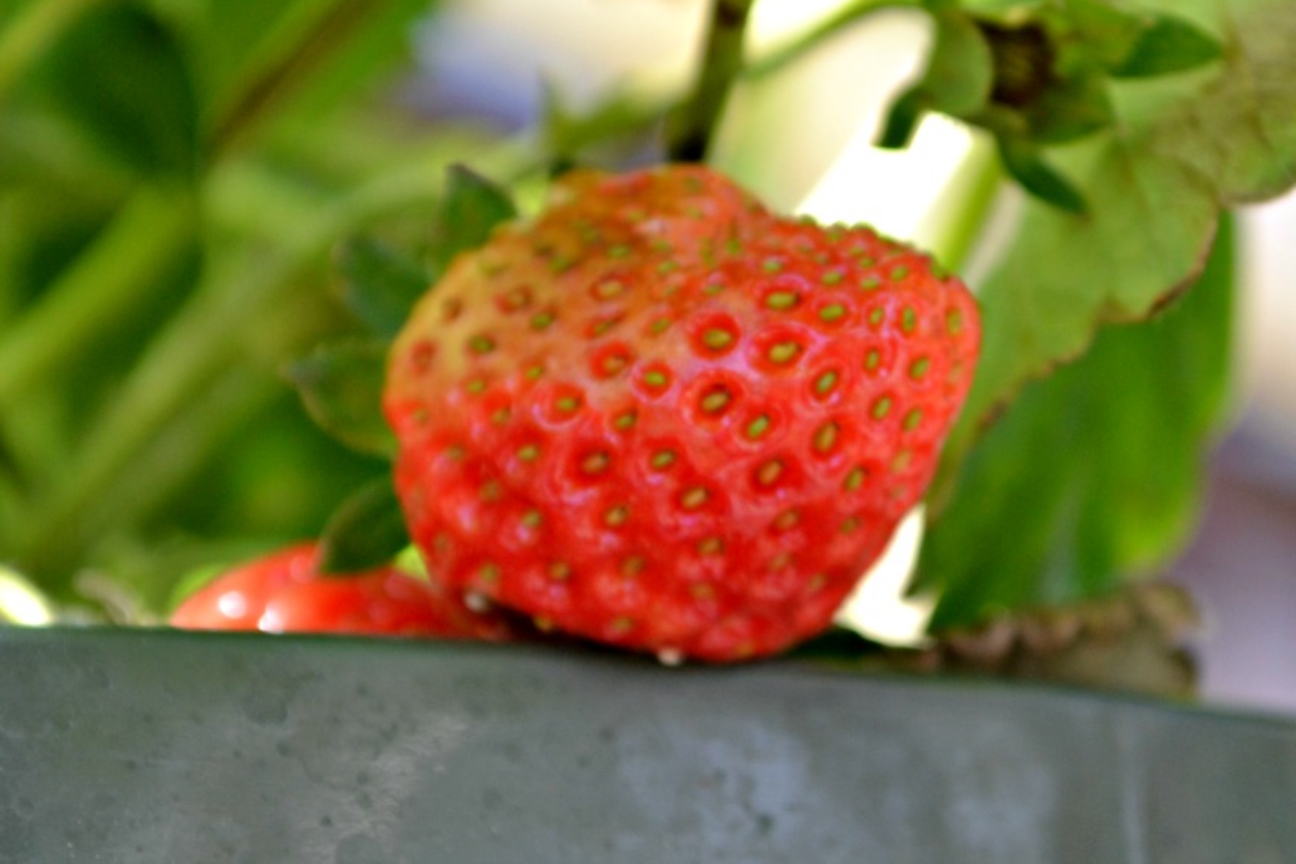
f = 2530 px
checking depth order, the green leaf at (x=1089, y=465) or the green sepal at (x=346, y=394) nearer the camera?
The green sepal is in front.
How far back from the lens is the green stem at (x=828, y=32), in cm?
Maybe 15.9 centimetres.
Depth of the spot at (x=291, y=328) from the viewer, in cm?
The spot at (x=291, y=328) sits about 21.2 centimetres away.
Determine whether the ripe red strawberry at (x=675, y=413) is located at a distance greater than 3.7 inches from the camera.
Yes.
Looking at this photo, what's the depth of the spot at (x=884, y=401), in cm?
The depth is 13.5 centimetres.
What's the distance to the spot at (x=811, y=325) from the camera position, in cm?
Approximately 13.5 centimetres.
